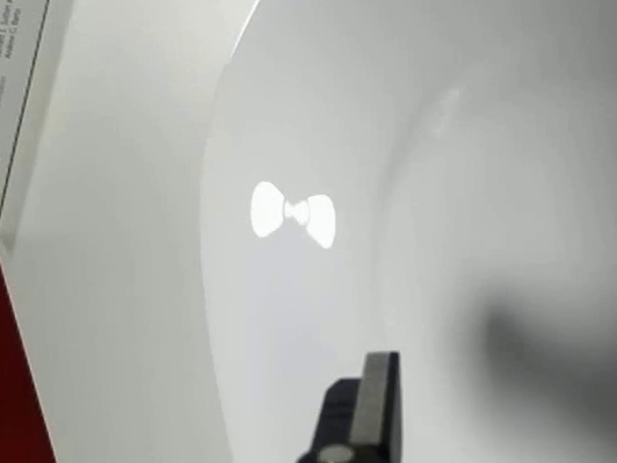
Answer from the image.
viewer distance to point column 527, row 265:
200 millimetres
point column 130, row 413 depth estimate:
434 millimetres
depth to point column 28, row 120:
558 millimetres
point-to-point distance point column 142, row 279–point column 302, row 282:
188 millimetres
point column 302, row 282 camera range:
246 millimetres
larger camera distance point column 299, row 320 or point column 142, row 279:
point column 142, row 279
